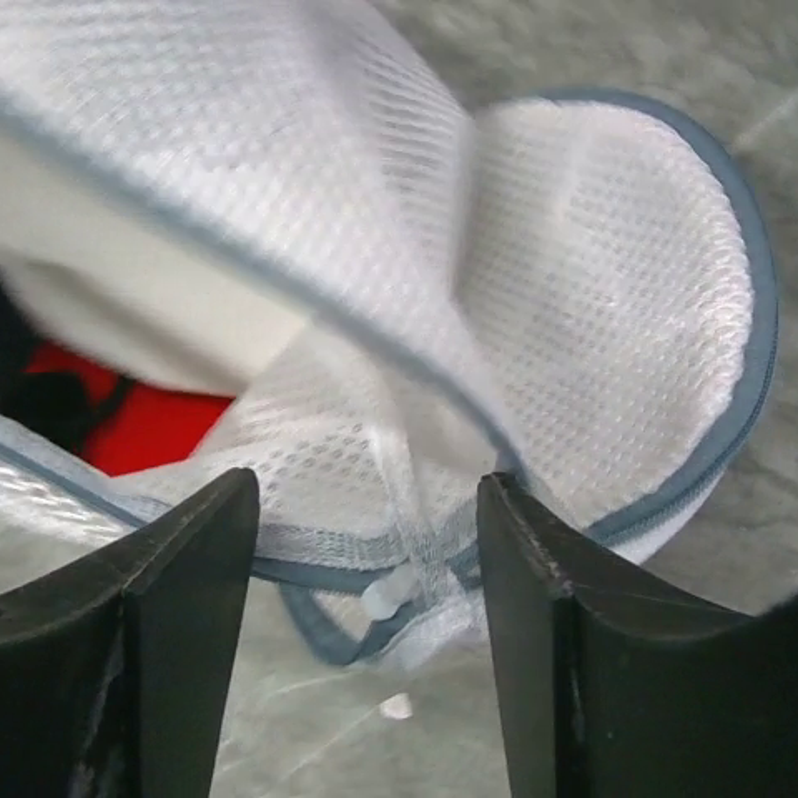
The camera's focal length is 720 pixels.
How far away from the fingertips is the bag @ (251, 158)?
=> 2.7 in
